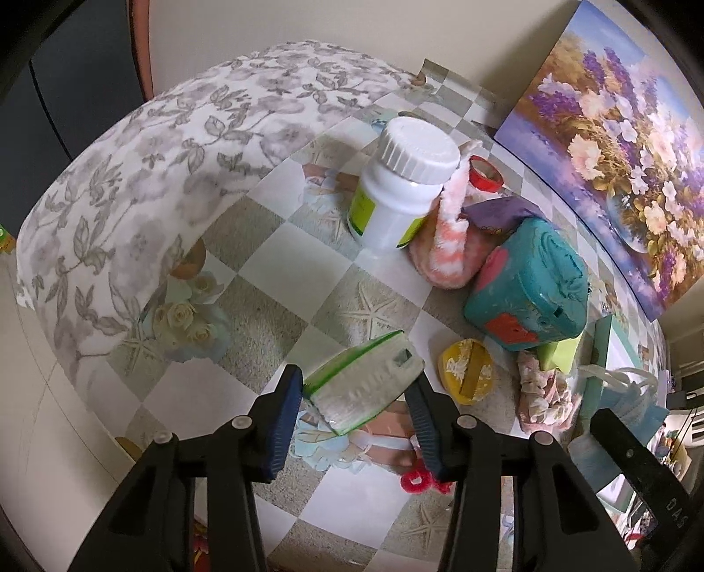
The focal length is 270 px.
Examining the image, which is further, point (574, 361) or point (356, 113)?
point (356, 113)

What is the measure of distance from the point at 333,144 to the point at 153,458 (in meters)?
0.303

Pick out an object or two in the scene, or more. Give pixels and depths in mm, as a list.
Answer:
- orange-white fuzzy cloth (448,237): 165 mm
- green tissue pack (362,387): 98 mm
- white pill bottle (405,185): 149 mm

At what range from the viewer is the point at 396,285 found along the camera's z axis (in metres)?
0.216

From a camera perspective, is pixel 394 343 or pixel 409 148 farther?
pixel 409 148

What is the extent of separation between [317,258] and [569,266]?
0.199m

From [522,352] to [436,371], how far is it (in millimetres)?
90

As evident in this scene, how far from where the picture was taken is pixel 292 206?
221mm

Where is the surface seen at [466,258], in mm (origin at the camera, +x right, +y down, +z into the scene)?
(102, -39, 222)

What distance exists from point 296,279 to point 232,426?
137 millimetres

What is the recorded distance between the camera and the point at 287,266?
0.201 meters

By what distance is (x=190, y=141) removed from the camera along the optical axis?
227 millimetres

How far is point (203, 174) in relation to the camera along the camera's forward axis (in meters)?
0.215

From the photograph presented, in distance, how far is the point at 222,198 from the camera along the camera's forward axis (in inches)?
8.27

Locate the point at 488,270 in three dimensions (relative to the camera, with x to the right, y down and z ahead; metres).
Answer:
(0.115, -0.026, 0.205)

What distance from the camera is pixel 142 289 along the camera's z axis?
0.557 feet

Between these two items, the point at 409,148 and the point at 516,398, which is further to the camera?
the point at 516,398

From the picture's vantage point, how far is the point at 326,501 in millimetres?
149
